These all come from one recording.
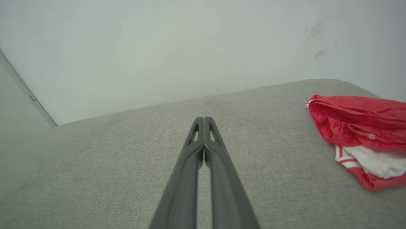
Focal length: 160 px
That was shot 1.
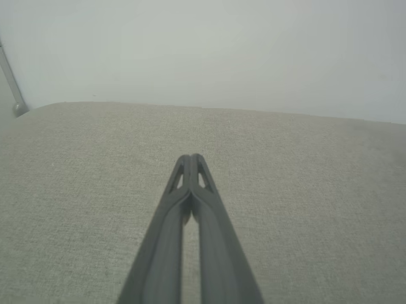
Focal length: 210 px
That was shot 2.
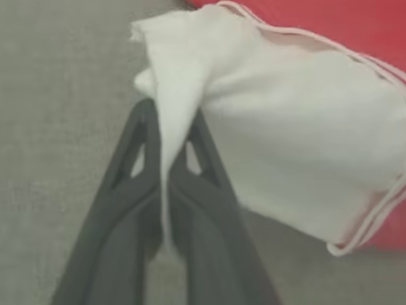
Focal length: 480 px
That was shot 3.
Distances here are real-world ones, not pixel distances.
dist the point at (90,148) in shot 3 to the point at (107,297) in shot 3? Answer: 191 mm.
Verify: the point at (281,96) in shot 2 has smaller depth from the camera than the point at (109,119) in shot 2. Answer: No.
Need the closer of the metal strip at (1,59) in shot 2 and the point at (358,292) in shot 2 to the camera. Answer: The point at (358,292) in shot 2.
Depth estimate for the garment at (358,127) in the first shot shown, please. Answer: 212 mm.
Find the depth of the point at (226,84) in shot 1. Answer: 678 mm.
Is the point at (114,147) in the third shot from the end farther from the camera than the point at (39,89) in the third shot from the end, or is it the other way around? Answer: The point at (39,89) in the third shot from the end.
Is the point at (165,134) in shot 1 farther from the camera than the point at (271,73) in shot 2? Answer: No.
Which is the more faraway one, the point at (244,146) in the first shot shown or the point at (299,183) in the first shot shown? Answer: The point at (244,146) in the first shot shown.
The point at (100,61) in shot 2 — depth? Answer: 645 mm.
